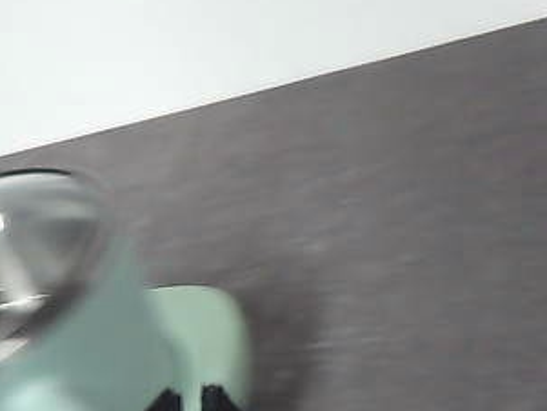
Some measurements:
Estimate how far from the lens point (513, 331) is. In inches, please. The depth is 16.3 in.
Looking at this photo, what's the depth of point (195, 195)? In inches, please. I'd say 25.2 in.
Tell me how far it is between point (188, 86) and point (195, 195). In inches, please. About 7.3 in, straight-line.
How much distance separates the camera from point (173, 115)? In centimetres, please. Estimated at 79.7 cm.
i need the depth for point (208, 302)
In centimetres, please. 41.4 cm or so.
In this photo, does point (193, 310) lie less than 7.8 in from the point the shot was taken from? no
